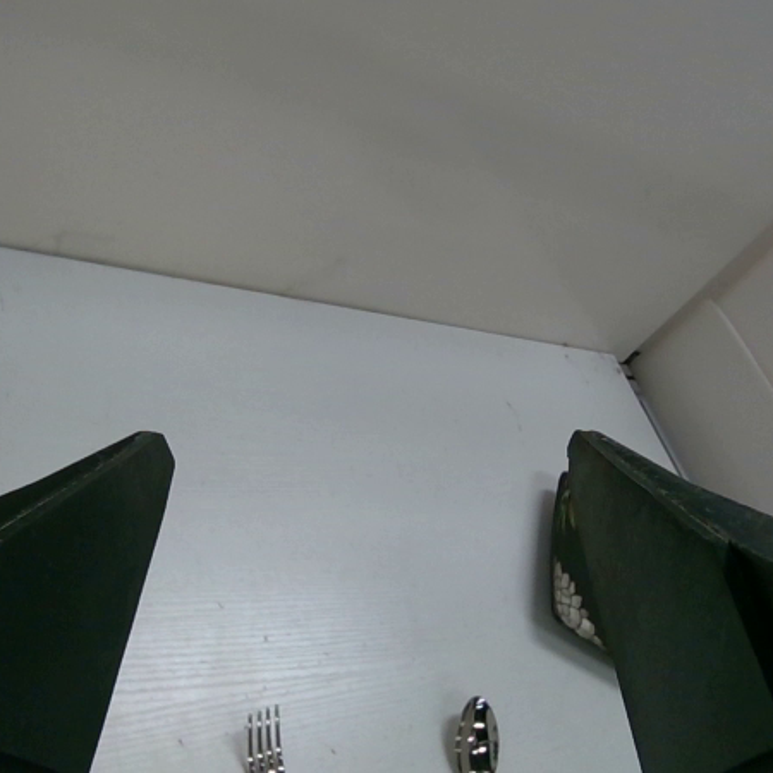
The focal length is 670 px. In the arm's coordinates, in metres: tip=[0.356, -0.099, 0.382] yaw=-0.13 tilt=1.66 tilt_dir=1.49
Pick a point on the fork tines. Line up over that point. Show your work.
Fork tines: pixel (263, 741)
Spot straight below the gripper: below the image
Offset right in the image ≈ 0.107 m
Offset up in the image ≈ 0.046 m
Image right, in the arm's axes = (cos(yaw), sin(yaw)) = (cos(-0.13), sin(-0.13)) = (0.992, -0.130)
Image up, in the arm's axes = (-sin(yaw), cos(yaw)) = (0.130, 0.992)
Move = offset right * image right + offset up * image up = 0.107 * (0.992, -0.130) + 0.046 * (0.130, 0.992) = (0.112, 0.032) m
Target = tip + move = (0.356, -0.099) + (0.112, 0.032) = (0.468, -0.067) m
Distance to move = sqrt(0.112^2 + 0.032^2) = 0.116 m
Already lined up (within 0.02 m)? 0.116 >= 0.02, so no
